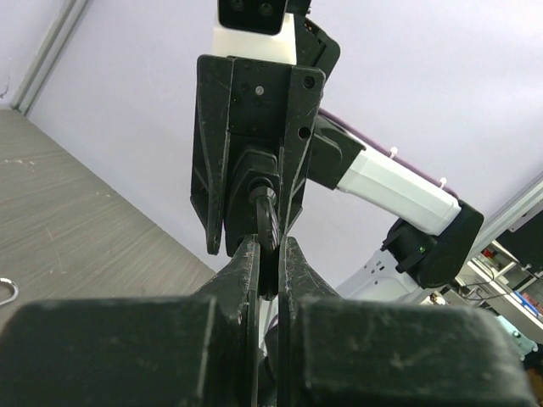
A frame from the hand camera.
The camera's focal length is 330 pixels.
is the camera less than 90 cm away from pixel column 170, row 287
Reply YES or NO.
YES.
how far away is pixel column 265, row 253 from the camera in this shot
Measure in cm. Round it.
Maybe 13 cm.
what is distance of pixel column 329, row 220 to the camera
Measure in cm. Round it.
79 cm from the camera.
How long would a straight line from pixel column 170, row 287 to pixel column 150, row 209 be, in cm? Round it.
Just about 25 cm.
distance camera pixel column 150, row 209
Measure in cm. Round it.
It's roughly 81 cm from the lens.
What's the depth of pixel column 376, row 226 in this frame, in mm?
Around 786 mm.
